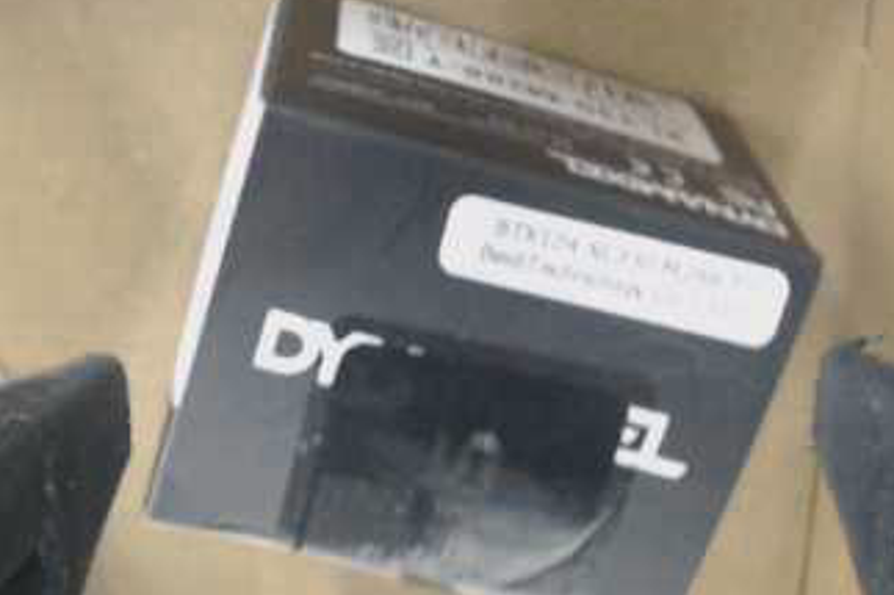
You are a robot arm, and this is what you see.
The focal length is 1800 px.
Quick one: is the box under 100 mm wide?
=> yep
